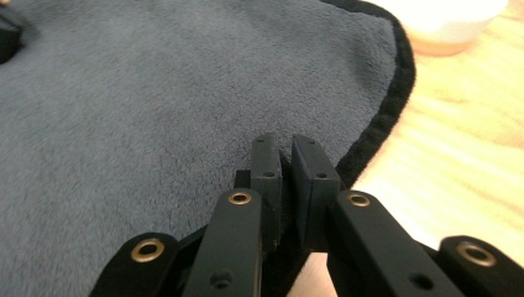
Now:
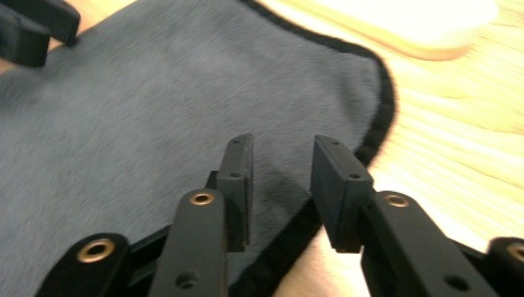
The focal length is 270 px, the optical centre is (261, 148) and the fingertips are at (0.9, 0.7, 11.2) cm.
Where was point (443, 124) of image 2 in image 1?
[439, 132]
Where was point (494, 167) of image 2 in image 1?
[491, 186]
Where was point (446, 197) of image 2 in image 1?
[439, 220]
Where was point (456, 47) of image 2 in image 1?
[459, 42]
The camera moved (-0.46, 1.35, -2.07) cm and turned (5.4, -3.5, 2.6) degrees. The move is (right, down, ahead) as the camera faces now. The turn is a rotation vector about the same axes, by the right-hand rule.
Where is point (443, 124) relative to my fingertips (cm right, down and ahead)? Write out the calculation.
Match in image 1: (439, 132)
Lens distortion: small
Corrected for the turn = (439, 132) rotated by (-5.4, 3.5, -2.6) degrees = (463, 149)
Shift in y = 149 − 124 = 25 px
Pixels from centre = 149 − 148 = 1 px
Depth = (focal length × move down − pixels from centre × move ahead) / shift = (270 × 1.35 − 1 × (-2.07)) / 25 = (364.5 − (-2.07)) / 25 = 366.57 / 25 = 14.7 cm
Right of the camera = (x − centre x) × depth / focal length = (443 − 261) × 14.7 / 270 = 9.9 cm
Down from the camera = (y − centre y) × depth / focal length = (124 − 148) × 14.7 / 270 = -1.3 cm
From the fingertips = (right, down, depth) − fingertips = (9.9, -1.3, 14.7) − (0.9, 0.7, 11.2) = (9.0, -2.0, 3.5) cm
Between the fingers? no
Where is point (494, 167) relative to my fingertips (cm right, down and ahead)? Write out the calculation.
Match in image 1: (491, 186)
Lens distortion: small
Corrected for the turn = (491, 186) rotated by (-5.4, 3.5, -2.6) degrees = (528, 204)
Shift in y = 204 − 167 = 37 px
Pixels from centre = 204 − 148 = 56 px
Depth = (focal length × move down − pixels from centre × move ahead) / shift = (270 × 1.35 − 56 × (-2.07)) / 37 = (364.5 − (-115.92)) / 37 = 480.42 / 37 = 13.0 cm
Right of the camera ≈ 11.4 cm
Down from the camera ≈ 0.9 cm
From the fingertips = (right, down, depth) − fingertips = (11.4, 0.9, 13.0) − (0.9, 0.7, 11.2) = (10.5, 0.2, 1.8) cm
Between the fingers? no
